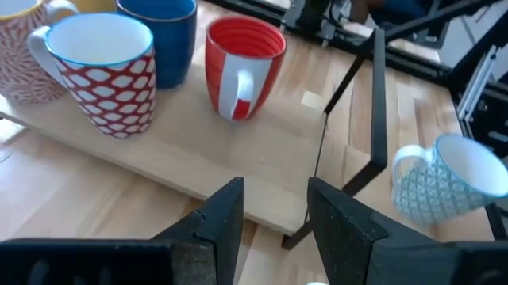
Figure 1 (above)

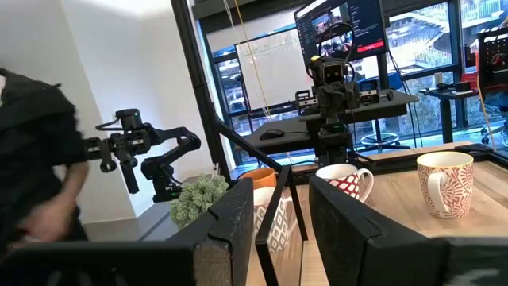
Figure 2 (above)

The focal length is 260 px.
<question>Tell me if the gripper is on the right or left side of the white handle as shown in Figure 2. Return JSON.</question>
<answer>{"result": "left"}</answer>
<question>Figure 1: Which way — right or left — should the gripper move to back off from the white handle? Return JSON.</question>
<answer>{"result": "right"}</answer>
